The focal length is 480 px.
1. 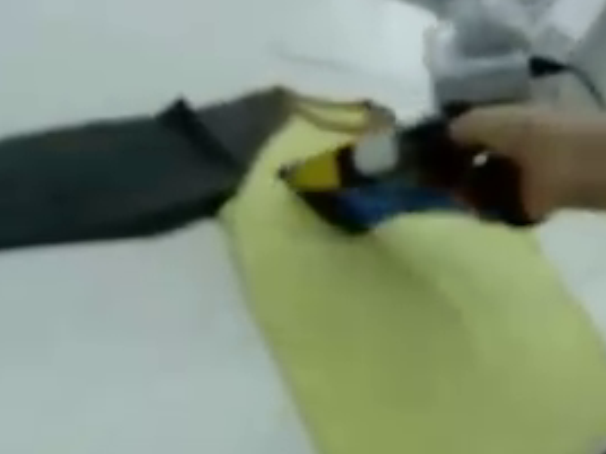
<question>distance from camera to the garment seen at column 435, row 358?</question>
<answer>About 313 millimetres</answer>
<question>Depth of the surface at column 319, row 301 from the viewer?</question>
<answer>About 309 millimetres</answer>
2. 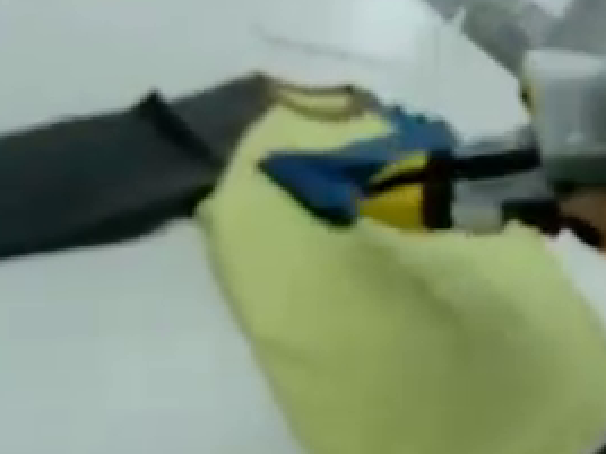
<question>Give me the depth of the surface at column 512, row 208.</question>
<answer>About 268 millimetres</answer>
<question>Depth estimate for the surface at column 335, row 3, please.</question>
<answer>About 871 millimetres</answer>
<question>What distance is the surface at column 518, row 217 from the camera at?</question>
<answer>About 274 millimetres</answer>
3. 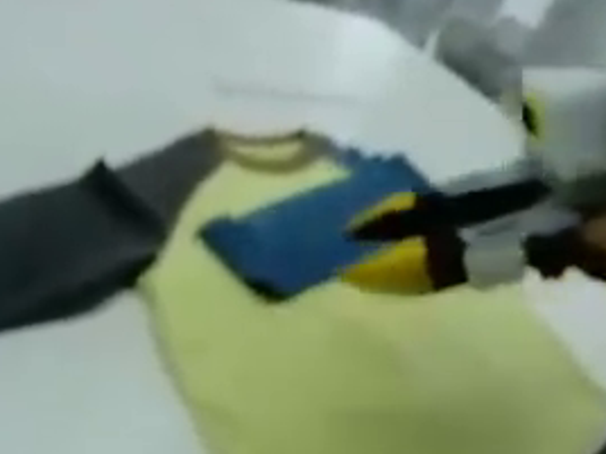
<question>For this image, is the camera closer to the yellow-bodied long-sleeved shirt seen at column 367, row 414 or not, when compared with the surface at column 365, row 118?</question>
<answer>Yes</answer>
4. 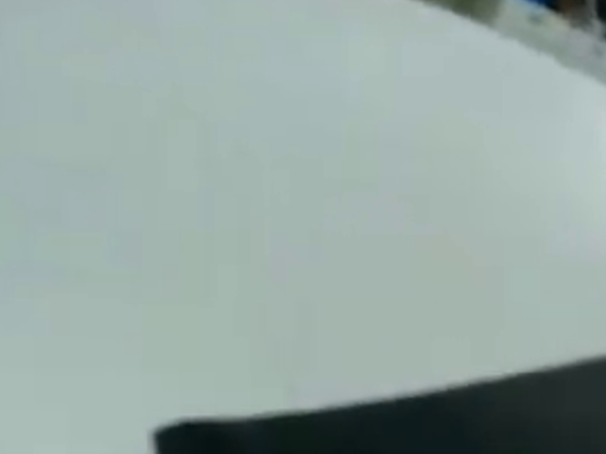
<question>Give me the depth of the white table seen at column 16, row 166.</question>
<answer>About 225 millimetres</answer>
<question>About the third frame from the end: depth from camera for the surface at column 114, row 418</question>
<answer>About 197 millimetres</answer>
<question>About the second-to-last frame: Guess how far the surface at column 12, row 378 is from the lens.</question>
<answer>About 227 millimetres</answer>
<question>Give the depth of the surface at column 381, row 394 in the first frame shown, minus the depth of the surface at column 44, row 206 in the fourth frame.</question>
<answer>65 millimetres</answer>
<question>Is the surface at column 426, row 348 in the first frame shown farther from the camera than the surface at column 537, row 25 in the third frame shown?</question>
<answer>No</answer>
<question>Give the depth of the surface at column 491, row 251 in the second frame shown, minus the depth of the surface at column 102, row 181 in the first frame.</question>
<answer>116 millimetres</answer>
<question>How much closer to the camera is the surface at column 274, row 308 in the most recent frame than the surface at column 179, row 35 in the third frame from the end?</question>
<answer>313 millimetres</answer>
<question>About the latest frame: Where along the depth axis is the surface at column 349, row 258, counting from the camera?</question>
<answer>About 235 millimetres</answer>
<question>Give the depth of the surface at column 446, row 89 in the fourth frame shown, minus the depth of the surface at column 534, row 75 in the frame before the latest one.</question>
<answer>234 millimetres</answer>
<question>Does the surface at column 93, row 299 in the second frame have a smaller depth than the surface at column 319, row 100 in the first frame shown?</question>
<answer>Yes</answer>
